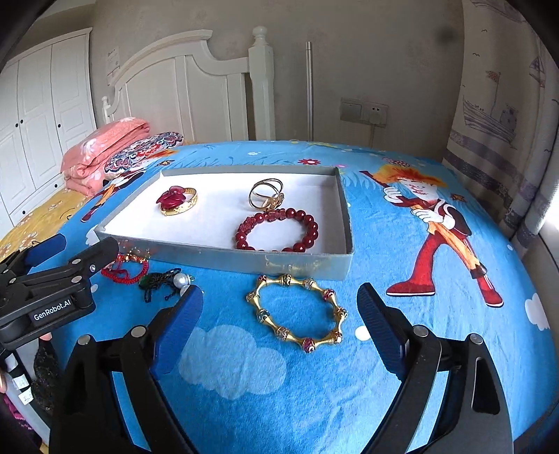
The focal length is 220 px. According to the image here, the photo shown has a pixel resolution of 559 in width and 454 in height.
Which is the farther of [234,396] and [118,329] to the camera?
[118,329]

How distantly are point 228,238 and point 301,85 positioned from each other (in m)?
0.746

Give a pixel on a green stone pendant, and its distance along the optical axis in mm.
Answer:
[159, 279], 173 mm

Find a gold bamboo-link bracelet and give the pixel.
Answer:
[297, 310]

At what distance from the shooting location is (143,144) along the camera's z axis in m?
0.734

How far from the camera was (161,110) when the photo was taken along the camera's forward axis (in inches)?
37.02

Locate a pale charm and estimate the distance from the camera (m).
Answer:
(181, 280), 0.171 m

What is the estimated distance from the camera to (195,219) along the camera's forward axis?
0.835 feet

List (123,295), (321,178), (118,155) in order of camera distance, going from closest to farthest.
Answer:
(123,295) → (321,178) → (118,155)

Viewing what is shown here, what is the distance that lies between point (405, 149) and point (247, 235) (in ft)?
2.431

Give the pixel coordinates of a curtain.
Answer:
(506, 122)

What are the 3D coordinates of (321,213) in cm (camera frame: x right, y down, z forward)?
(4.7, -2.0, 25.0)

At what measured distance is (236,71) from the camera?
0.691m

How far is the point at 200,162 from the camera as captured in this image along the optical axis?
42.5 centimetres

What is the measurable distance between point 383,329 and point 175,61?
124.5 centimetres

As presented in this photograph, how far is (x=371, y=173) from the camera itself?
35.3 cm

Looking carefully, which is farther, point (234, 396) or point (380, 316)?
point (234, 396)

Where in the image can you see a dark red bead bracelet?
(277, 228)

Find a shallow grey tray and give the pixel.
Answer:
(244,260)

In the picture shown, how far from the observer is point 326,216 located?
24.4 centimetres

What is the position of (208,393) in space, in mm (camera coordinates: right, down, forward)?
(-48, 107, 106)

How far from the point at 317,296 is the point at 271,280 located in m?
0.039

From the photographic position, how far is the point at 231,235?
228mm
